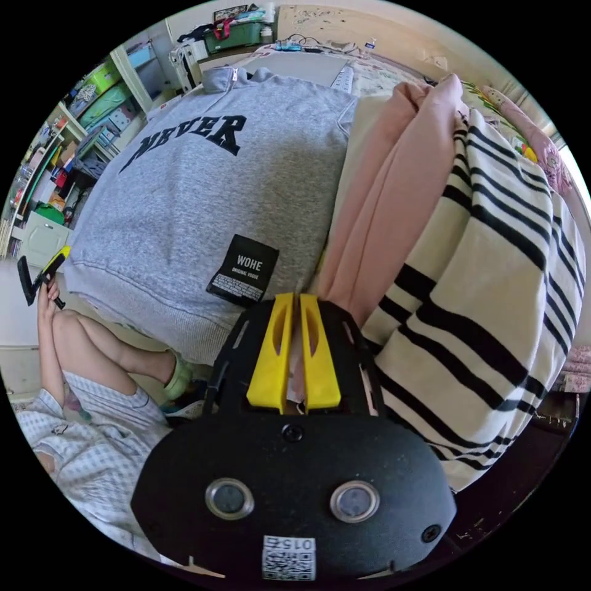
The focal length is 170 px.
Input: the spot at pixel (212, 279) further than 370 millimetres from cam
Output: No.
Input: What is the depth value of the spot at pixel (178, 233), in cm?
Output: 20.9 centimetres.
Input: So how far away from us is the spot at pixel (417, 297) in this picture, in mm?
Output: 106 millimetres.
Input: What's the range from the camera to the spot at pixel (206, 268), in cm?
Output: 21.4 centimetres.
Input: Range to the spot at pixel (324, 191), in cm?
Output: 23.8 centimetres.
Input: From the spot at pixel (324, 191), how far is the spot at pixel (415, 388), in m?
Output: 0.275 metres.
